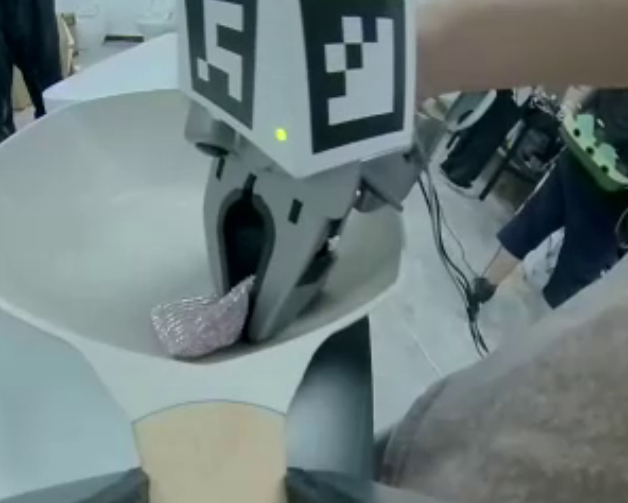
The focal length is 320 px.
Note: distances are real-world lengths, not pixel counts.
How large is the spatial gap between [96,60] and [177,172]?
3.93 metres

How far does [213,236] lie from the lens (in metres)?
0.20

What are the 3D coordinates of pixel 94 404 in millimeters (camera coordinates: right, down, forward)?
(-152, 107, 172)

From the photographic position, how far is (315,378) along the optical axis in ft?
0.78

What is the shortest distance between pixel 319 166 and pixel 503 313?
6.632 feet

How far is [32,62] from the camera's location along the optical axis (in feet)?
2.90

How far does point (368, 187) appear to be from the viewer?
0.502 feet

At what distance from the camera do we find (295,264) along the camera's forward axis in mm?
159

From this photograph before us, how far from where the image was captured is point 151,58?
53.23 inches

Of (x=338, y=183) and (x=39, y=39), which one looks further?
(x=39, y=39)

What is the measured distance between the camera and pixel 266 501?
7.6cm

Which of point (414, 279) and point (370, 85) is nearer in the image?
point (370, 85)

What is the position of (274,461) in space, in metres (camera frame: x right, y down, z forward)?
(-0.009, 0.066, 0.087)

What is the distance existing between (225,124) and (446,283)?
1.80 meters

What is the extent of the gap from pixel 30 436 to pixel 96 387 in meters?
0.06

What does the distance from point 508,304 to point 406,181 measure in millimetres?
2047

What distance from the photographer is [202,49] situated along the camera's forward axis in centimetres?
11.4

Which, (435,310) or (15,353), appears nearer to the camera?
(15,353)

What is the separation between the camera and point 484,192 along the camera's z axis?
2673 mm

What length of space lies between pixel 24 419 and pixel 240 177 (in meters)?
0.23

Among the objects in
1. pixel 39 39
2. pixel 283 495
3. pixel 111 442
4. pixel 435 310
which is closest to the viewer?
pixel 283 495

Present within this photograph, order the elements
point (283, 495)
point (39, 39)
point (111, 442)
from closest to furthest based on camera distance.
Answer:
1. point (283, 495)
2. point (111, 442)
3. point (39, 39)

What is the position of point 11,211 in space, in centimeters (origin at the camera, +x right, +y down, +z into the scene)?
(-21.3, -4.1, 16.8)
